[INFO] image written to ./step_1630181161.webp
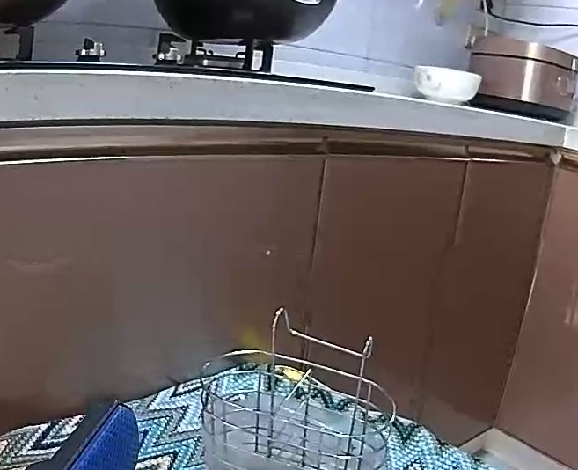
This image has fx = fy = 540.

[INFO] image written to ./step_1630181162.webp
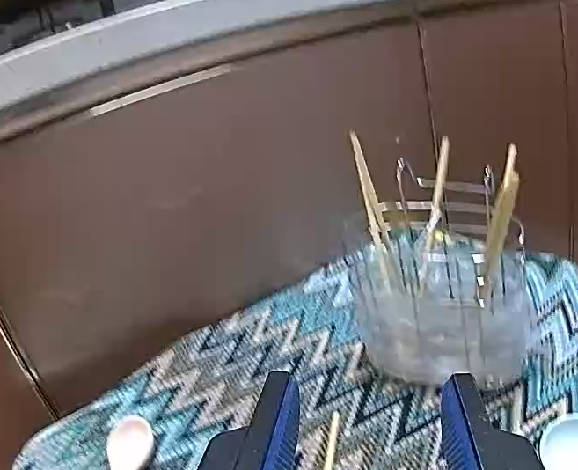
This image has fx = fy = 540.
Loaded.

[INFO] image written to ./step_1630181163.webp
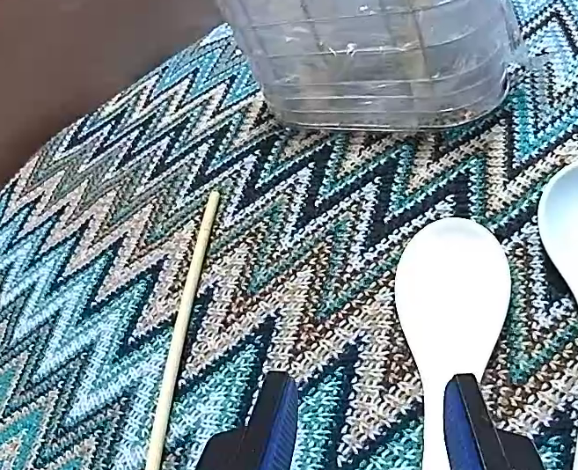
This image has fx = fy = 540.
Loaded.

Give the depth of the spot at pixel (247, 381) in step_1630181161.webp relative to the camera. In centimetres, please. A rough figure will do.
~62 centimeters
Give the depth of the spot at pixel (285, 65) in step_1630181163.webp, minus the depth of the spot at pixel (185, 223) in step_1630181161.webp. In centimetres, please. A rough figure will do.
-29 centimeters
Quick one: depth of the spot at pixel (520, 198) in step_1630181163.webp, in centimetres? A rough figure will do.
~22 centimeters
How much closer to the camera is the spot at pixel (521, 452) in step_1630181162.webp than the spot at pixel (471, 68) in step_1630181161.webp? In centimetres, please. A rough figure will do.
139 centimeters
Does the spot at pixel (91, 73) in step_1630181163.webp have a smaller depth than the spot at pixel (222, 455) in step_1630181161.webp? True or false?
false
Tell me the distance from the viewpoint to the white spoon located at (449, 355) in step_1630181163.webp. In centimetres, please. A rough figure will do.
~18 centimeters
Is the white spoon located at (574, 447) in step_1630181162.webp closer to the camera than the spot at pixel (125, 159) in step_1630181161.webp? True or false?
true
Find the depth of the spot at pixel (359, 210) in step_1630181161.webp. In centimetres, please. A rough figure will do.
~71 centimeters
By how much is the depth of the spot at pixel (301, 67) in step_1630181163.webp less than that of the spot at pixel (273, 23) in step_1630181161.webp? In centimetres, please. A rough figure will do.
52 centimeters
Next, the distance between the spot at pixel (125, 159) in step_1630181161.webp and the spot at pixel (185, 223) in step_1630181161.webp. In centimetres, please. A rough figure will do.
~10 centimeters
